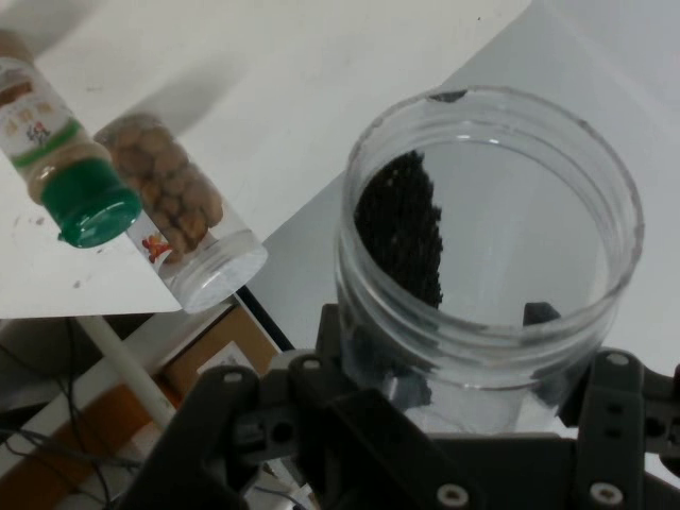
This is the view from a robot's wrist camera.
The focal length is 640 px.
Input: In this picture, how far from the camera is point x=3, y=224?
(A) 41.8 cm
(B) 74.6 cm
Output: A
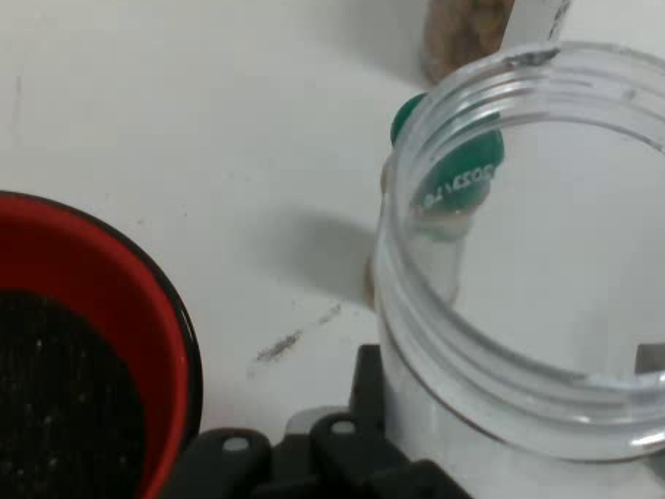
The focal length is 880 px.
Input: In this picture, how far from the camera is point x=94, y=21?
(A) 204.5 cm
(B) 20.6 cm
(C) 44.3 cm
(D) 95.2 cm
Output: C
